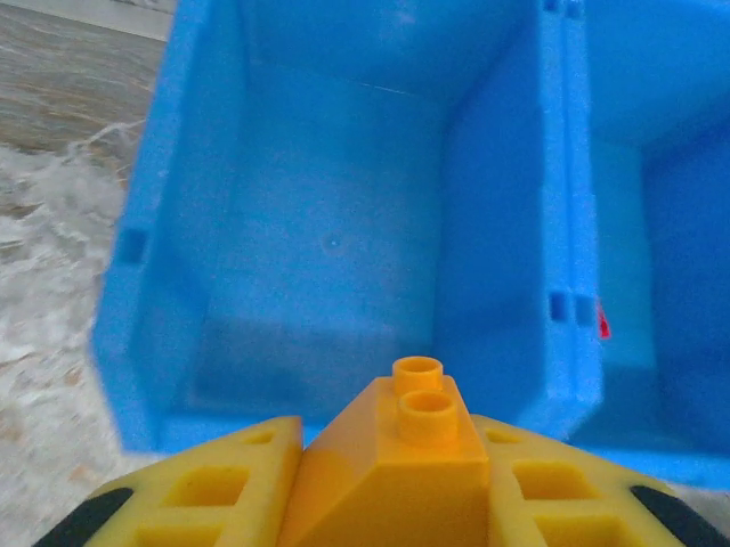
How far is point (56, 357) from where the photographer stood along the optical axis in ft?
0.722

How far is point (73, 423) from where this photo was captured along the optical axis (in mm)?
215

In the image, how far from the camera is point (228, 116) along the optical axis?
22.0cm

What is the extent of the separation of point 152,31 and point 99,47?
33 millimetres

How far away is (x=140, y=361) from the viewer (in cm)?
13.9

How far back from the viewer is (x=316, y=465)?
76 mm

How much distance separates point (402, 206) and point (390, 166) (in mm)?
27

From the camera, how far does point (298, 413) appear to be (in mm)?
235

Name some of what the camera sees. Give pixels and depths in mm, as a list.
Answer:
- orange brick (402, 484): 61 mm

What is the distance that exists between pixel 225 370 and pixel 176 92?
0.140m

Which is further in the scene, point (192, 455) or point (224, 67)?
point (224, 67)

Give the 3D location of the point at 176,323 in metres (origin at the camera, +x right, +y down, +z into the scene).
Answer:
(-0.077, 0.019, 0.176)

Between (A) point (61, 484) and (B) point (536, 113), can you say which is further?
(A) point (61, 484)

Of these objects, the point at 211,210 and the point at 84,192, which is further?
the point at 84,192

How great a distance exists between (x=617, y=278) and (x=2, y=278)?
35.7 centimetres

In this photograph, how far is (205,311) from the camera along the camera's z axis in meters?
0.229

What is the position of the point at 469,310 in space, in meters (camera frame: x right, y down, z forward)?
(0.048, 0.018, 0.218)

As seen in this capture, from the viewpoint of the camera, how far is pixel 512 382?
171 mm
